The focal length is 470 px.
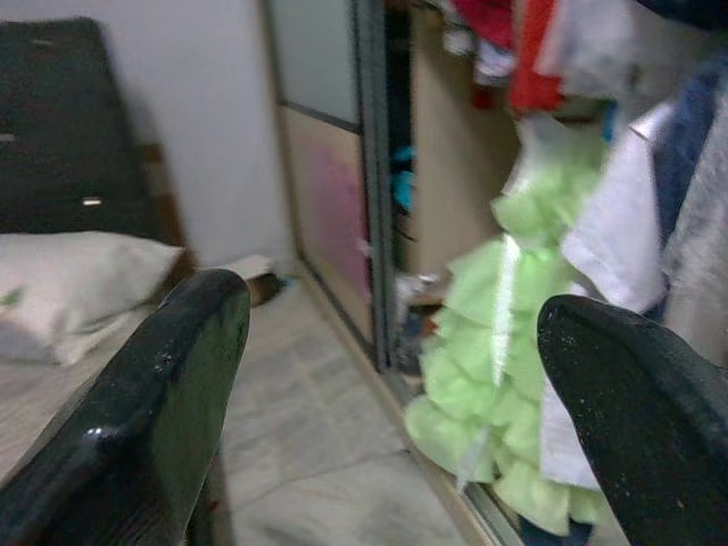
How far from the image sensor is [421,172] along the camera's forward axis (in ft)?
3.441

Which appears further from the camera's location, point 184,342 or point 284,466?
point 284,466

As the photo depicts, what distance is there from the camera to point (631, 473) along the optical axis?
7.3 cm

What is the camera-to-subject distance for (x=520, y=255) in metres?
0.729

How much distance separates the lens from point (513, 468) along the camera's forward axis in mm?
730

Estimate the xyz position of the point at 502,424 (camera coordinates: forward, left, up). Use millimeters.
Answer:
(757, -220, -251)

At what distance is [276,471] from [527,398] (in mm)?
614

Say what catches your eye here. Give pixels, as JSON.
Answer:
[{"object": "wardrobe", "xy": [342, 193]}]

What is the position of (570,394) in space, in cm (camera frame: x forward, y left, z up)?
(9.2, -4.0, -2.4)

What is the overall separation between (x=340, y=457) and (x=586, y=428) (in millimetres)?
1067

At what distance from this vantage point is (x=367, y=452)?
1.079 m

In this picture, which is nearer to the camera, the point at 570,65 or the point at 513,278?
the point at 570,65

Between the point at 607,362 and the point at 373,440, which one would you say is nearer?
the point at 607,362

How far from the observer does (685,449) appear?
61mm

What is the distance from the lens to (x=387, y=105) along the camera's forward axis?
3.279 feet

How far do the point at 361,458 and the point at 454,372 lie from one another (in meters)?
0.381

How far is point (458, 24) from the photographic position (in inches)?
30.15

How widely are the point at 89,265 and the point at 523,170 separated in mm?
815
